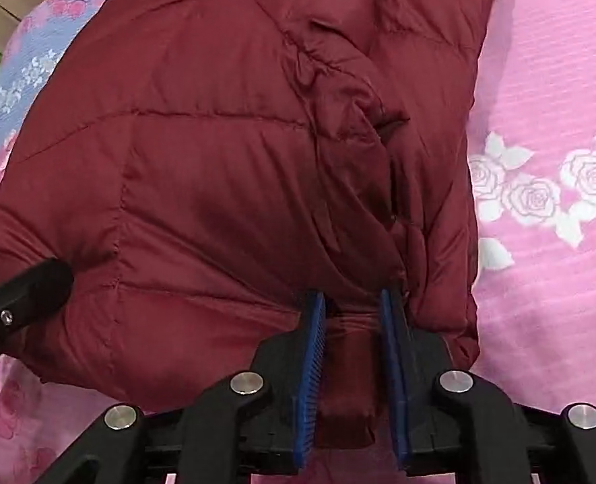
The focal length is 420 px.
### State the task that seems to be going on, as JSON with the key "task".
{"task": "handling or folding a maroon quilted item on a pink floral cloth"}

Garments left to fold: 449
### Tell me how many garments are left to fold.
449 garments

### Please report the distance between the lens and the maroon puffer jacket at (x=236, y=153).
around 118 mm

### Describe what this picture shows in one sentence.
A black gripper with blue-lined fingers reaches toward a maroon quilted, padded item lying on a pink fabric surface with white roses, with part of another black object at the left edge.

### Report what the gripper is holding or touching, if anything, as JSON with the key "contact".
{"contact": "maroon quilted fabric, which appears to be between or against the fingers"}

